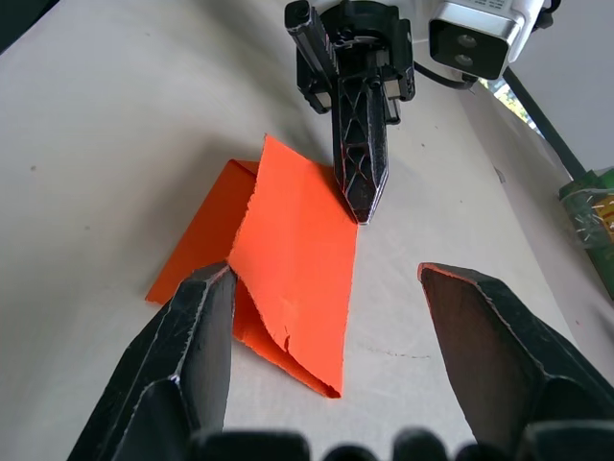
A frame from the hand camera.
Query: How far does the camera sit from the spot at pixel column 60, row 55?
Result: 14.2 cm.
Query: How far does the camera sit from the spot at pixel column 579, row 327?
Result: 30.7 cm.
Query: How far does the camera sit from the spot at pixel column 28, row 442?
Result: 8.1 cm.
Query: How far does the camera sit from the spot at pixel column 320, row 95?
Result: 20.0 cm.
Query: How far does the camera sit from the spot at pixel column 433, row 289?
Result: 10.2 cm.
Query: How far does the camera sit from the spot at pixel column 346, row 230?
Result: 18.6 cm.
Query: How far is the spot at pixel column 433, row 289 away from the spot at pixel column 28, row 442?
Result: 10.2 cm.
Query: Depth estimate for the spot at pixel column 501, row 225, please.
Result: 32.6 cm.
